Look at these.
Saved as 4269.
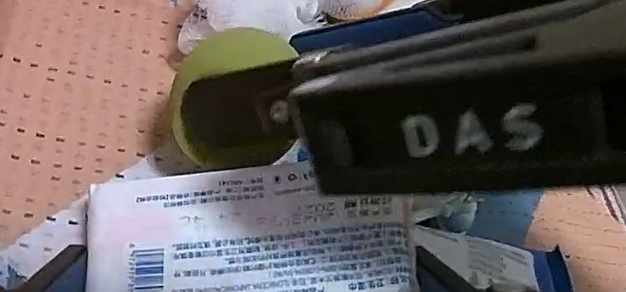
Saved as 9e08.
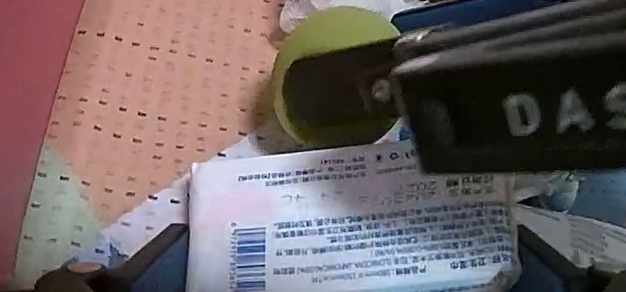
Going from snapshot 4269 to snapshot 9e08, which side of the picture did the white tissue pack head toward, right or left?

right

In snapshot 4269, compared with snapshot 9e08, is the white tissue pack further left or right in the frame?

left

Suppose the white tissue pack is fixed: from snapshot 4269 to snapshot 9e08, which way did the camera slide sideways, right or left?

left

